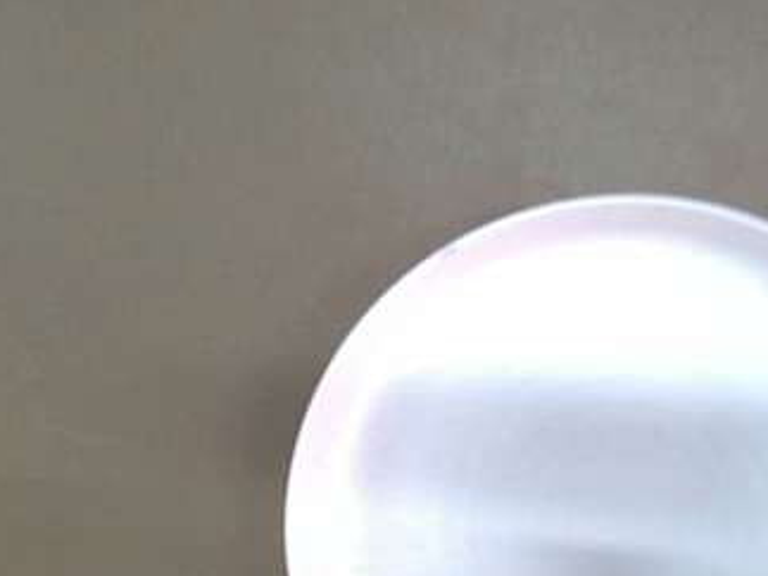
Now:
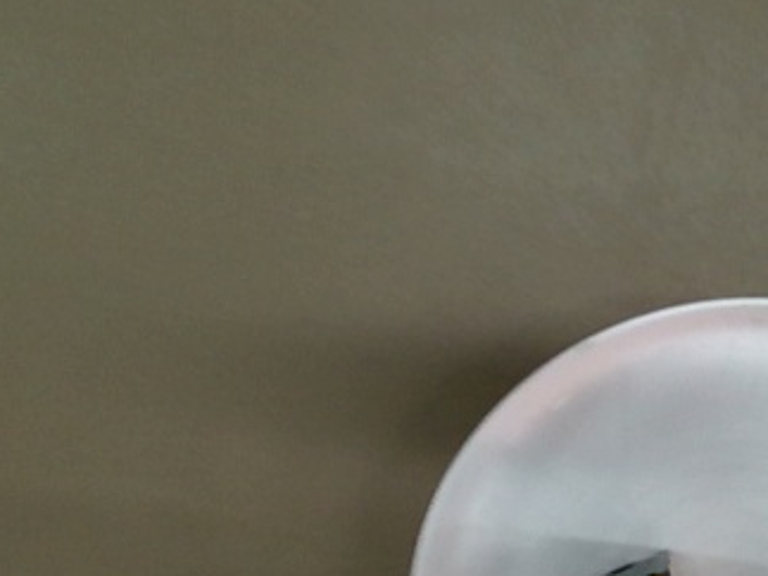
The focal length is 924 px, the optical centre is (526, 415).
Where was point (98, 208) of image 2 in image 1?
out of view
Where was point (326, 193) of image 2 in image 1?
[197, 116]
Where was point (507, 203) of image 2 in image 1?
[377, 119]
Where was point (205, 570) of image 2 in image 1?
[89, 507]
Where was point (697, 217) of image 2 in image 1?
[568, 126]
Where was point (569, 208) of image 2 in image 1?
[439, 121]
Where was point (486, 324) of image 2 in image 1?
[360, 244]
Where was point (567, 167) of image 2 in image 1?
[435, 80]
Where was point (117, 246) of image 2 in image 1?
out of view
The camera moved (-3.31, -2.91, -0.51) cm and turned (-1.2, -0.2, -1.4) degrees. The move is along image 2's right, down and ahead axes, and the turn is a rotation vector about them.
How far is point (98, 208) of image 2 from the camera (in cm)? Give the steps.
Same point in image 1: out of view, so can't triangulate
Estimated depth ~ 27.0 cm
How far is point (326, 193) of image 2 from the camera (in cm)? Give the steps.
Same point in image 1: (197, 116)
Lens distortion: small
Corrected for the turn = (197, 116) rotated by (1.2, 0.2, 1.4) degrees = (206, 87)
Parallax in x = 206 - 326 = -120 px
Pixels from centre = 206 - 526 = -320 px
Depth = (focal length * move right - pixels from centre * move ahead) / parallax = (924 * (-3.31) - (-320) * (-0.51)) / (-120) = (-3058.44 - 163.2) / (-120) = -3221.64 / (-120) = 26.8 cm
